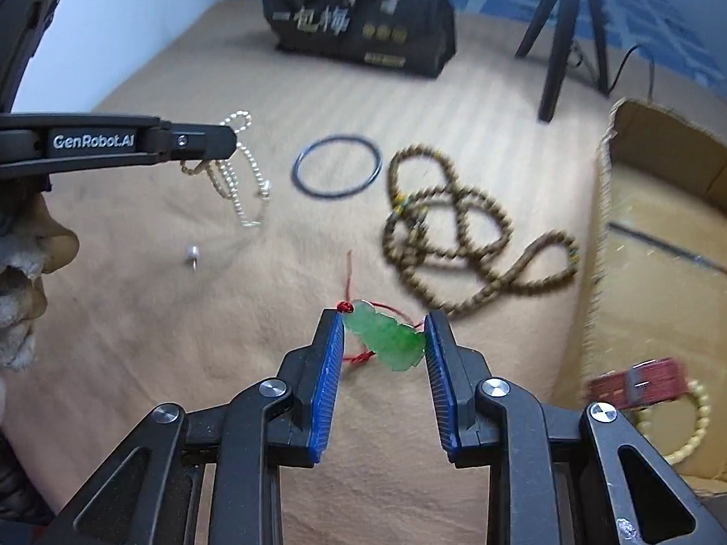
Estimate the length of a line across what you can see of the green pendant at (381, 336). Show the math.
Physical size ~ 1.4 cm
Opposite edges: (373, 351), (393, 317)
Size in the image = sqrt((393 - 373)**2 + (351 - 317)**2) = 39 px
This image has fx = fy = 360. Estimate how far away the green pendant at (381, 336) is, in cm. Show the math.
Depth = focal length * physical size / size in the image = 360 * 1.4 / 39 = 12.9 cm
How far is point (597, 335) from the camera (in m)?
0.183
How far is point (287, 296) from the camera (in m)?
0.219
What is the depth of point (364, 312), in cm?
12.3
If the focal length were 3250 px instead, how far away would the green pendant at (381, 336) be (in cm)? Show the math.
Depth = focal length * physical size / size in the image = 3250 * 1.4 / 39 = 116.7 cm
